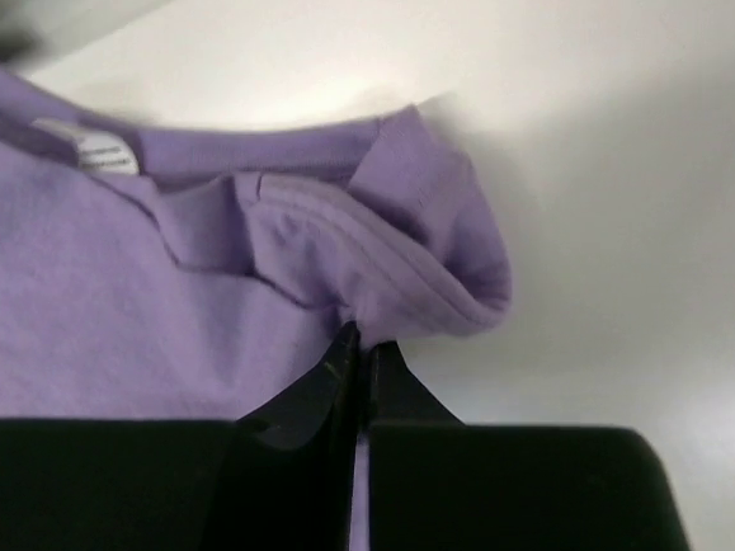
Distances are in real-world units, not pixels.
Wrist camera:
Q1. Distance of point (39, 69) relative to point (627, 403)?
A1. Approximately 21.2cm.

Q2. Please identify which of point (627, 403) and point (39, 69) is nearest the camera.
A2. Point (627, 403) is closer.

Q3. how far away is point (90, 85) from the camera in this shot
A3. That's 16.2cm.

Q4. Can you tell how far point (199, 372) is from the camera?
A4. Roughly 16.8cm from the viewpoint.

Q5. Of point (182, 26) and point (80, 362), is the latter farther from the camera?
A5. Yes.

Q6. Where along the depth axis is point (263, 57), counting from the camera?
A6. Depth: 14.5cm.

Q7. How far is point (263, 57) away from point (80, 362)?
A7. 12.7cm or so.

